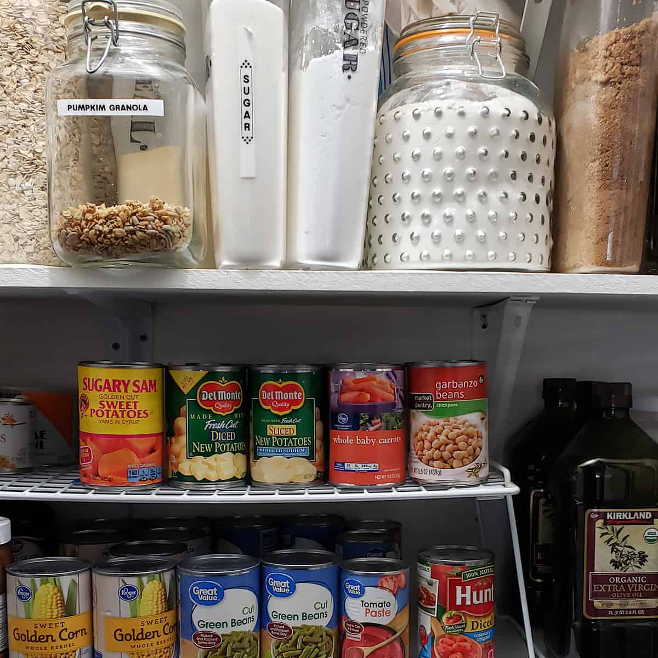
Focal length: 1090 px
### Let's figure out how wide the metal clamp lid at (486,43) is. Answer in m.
approx. 0.031 m

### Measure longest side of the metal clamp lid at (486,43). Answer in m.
approx. 0.062 m

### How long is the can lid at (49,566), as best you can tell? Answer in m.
approx. 0.075 m

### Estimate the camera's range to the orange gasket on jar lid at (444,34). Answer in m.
approx. 0.993 m

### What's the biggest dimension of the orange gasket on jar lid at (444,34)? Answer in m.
approx. 0.107 m

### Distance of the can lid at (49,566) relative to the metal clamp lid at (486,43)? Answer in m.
approx. 0.614 m

